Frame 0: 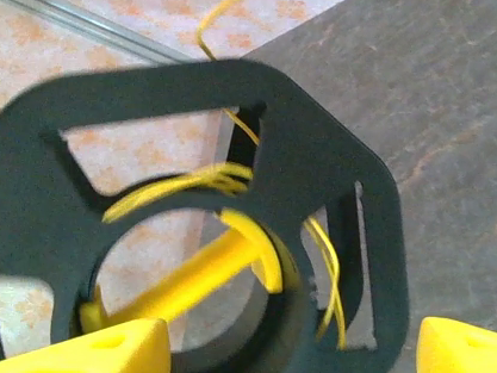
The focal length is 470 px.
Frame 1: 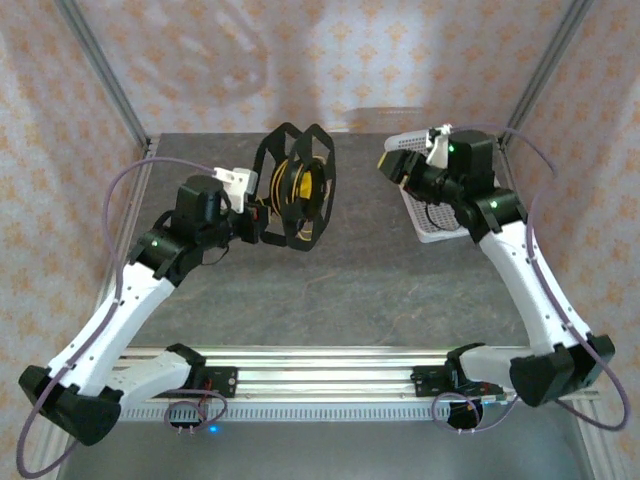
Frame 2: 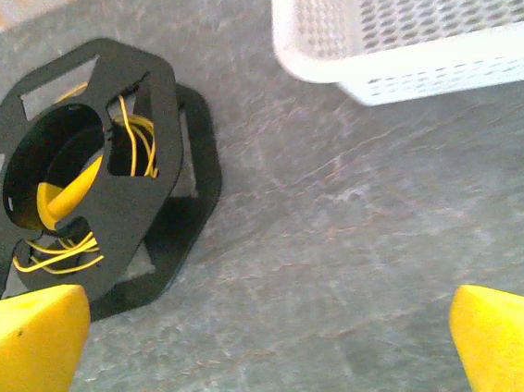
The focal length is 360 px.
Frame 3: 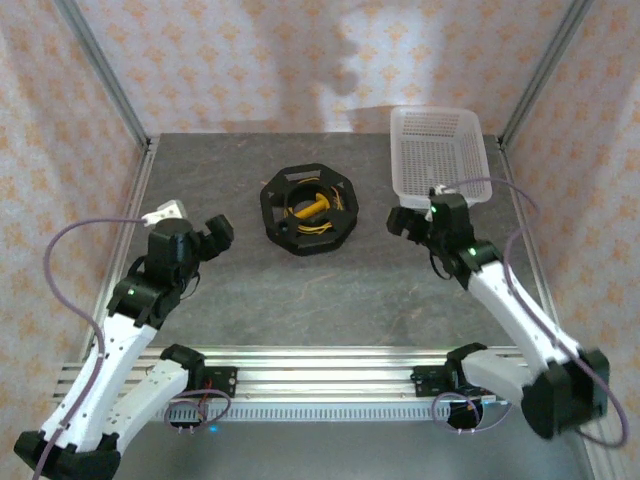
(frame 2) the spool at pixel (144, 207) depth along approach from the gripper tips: 16 cm.
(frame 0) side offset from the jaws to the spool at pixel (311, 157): Right: 1 cm.
